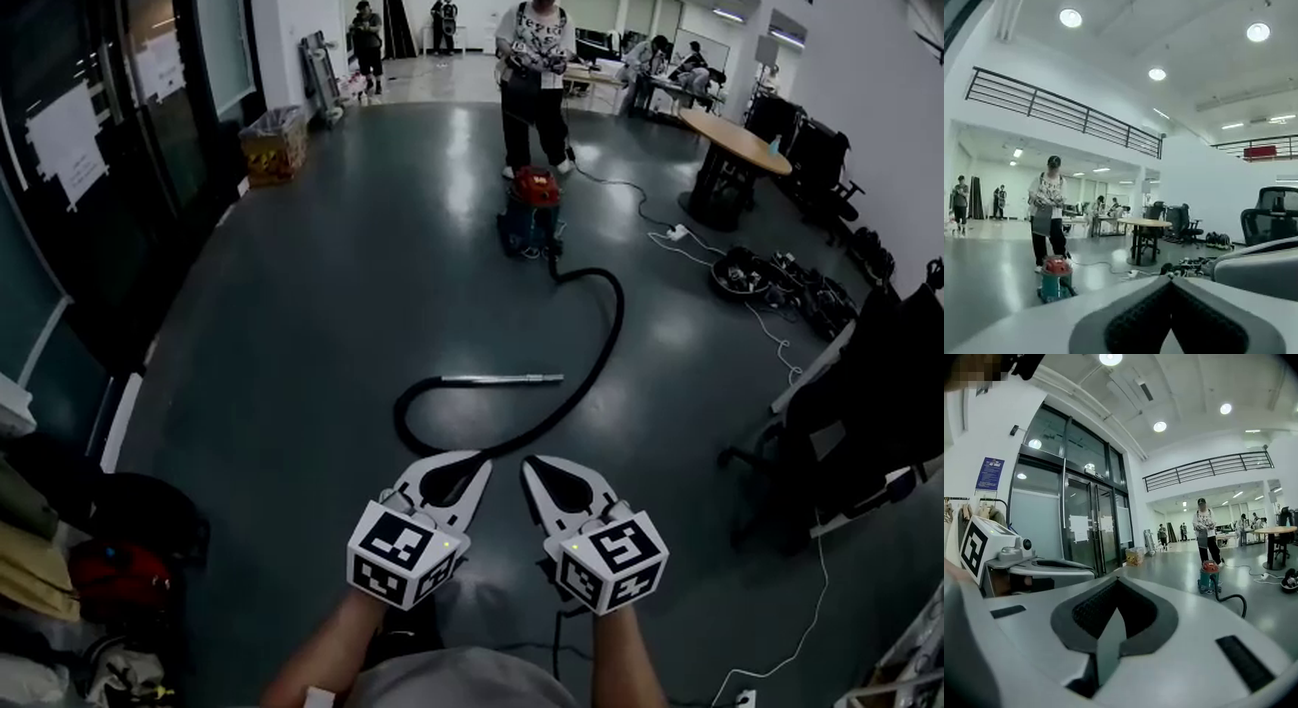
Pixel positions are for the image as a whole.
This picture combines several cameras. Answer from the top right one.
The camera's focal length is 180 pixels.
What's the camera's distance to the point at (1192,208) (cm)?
approx. 525.4 cm
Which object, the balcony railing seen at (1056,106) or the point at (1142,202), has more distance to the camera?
the point at (1142,202)
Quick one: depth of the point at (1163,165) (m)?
approx. 6.613 m
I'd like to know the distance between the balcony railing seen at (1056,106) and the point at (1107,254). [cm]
approx. 408.2 cm
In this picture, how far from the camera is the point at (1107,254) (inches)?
approx. 139.8 in
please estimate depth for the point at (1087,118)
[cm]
approx. 542.1 cm
